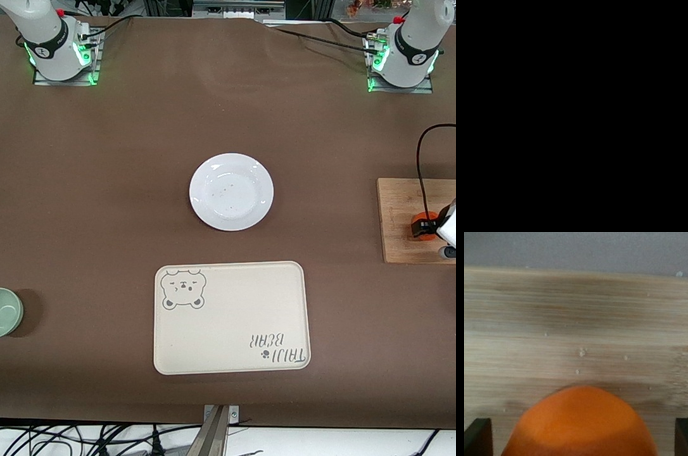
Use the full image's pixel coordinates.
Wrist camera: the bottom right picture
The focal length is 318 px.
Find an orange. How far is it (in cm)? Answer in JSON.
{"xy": [577, 445], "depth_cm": 12.6}
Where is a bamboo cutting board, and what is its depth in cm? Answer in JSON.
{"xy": [585, 319], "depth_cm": 16.5}
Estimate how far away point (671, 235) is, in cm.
17.3
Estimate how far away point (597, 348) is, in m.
0.168
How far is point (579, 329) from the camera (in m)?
0.166
